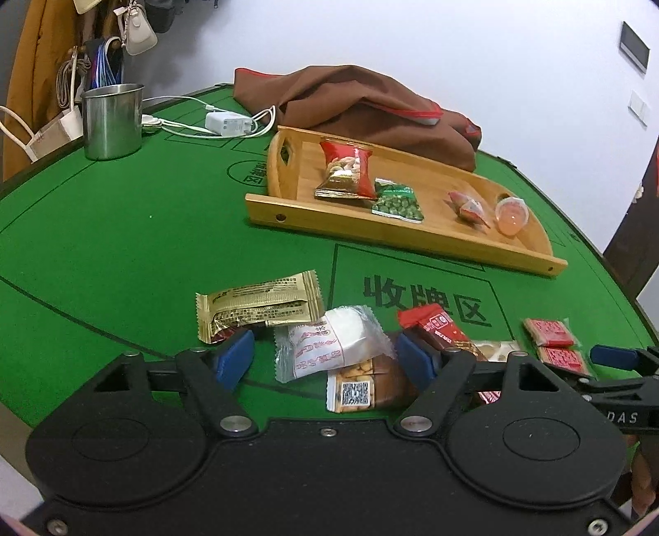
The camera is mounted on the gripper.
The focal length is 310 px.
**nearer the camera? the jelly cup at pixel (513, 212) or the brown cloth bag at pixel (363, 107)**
the jelly cup

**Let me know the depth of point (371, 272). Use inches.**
approx. 9.6 in

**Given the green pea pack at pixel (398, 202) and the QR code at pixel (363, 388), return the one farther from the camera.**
the green pea pack

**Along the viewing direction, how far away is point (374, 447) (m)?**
approx. 0.053 m

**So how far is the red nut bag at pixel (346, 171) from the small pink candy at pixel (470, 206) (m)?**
approx. 0.154 m

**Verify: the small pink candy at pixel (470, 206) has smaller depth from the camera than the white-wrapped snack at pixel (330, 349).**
no

